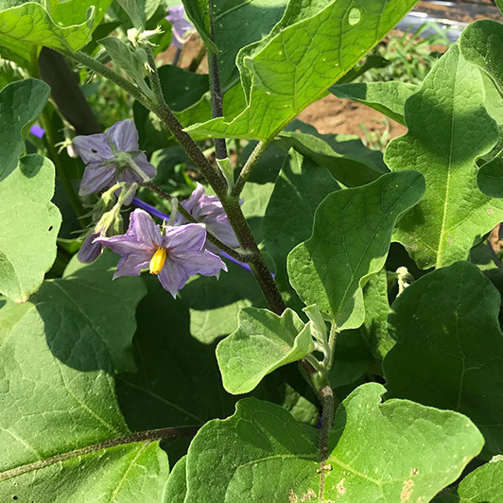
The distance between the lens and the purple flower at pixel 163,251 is 455 millimeters.
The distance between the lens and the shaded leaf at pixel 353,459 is 403 millimeters.
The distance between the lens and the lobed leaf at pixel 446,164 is 480 millimeters.
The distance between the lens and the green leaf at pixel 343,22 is 368 millimeters.
